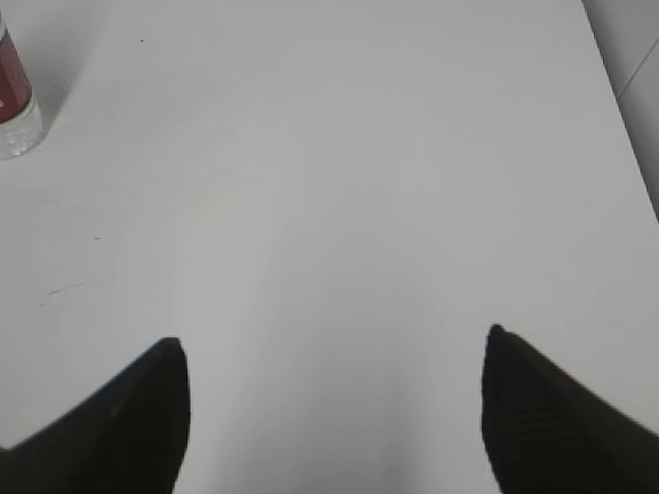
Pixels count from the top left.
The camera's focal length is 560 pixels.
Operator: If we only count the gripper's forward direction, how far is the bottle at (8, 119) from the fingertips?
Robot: 0.307 meters
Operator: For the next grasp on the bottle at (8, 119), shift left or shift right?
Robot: left
